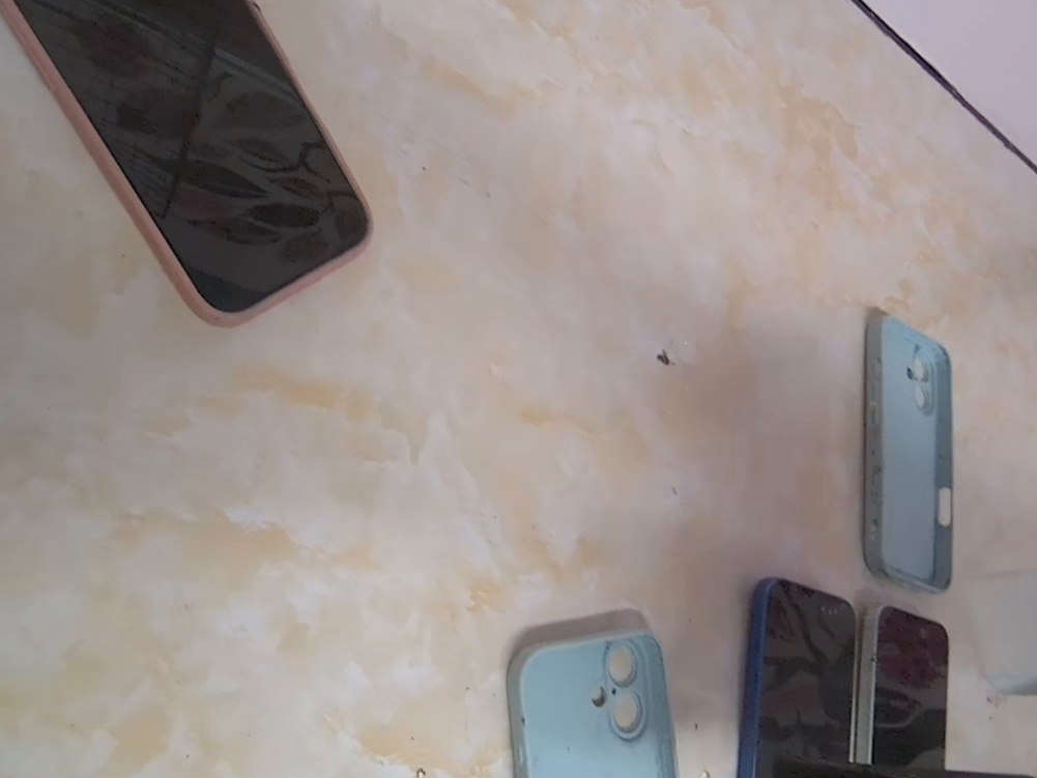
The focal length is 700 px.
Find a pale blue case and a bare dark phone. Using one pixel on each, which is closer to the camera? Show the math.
Pale blue case: at (911, 423), depth ~ 42.6 cm
Bare dark phone: at (903, 646), depth ~ 38.3 cm
Compare the depths: 38.3 < 42.6
Answer: bare dark phone
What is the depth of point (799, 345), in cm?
38.6
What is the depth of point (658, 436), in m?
0.325
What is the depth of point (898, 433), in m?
0.419
